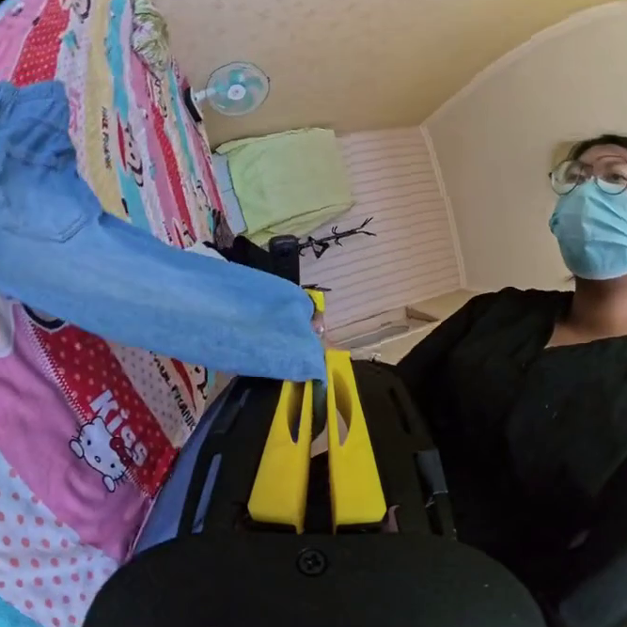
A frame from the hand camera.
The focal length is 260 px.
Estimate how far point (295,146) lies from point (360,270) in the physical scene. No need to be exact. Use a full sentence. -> The real-world distance between point (360,270) and point (295,146) is approximately 1.5 meters.
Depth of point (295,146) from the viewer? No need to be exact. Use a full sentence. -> The image puts point (295,146) at a depth of 2.3 meters.
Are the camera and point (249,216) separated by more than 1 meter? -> Yes
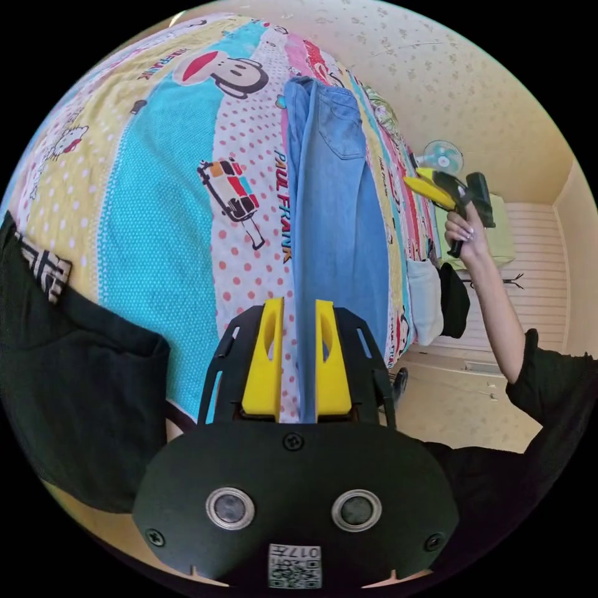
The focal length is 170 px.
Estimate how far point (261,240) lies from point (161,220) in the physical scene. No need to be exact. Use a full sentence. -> The real-world distance between point (161,220) and point (261,240) is approximately 0.1 meters.
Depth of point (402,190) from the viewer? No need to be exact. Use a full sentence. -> The image puts point (402,190) at a depth of 0.6 meters.
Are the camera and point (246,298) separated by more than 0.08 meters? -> Yes
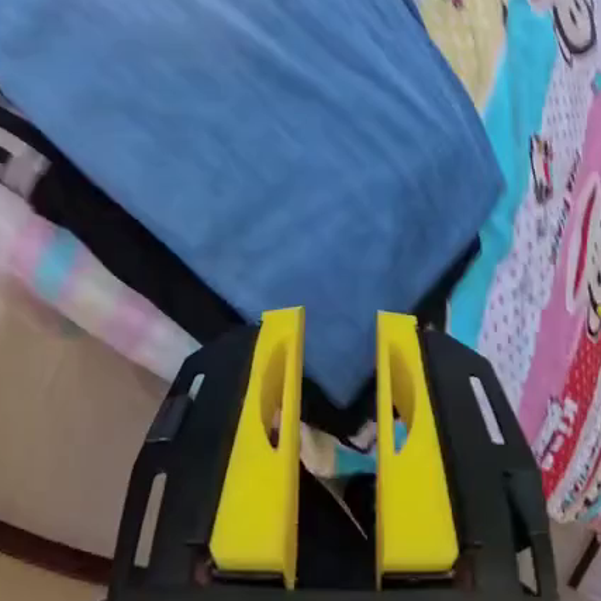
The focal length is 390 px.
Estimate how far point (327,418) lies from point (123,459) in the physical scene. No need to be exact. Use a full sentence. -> The real-world distance between point (123,459) and point (327,418) is approximately 0.8 meters.
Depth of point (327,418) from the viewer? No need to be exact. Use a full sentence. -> The image puts point (327,418) at a depth of 0.3 meters.
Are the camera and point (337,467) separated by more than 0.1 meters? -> Yes
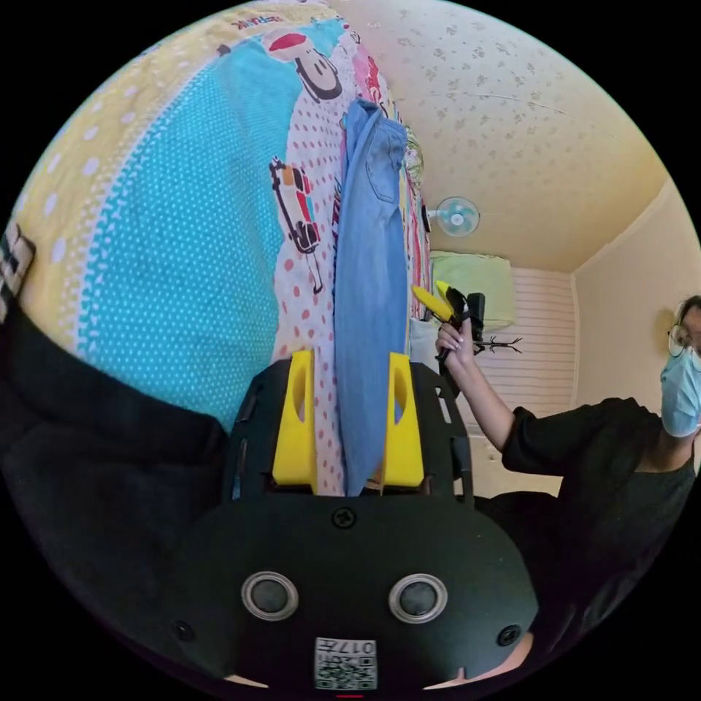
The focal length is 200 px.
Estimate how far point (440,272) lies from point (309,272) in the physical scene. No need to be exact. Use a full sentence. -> The real-world distance between point (309,272) and point (440,272) is approximately 2.6 meters.
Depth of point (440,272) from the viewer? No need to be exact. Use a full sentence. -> The image puts point (440,272) at a depth of 2.3 meters.
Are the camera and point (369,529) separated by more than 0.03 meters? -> Yes
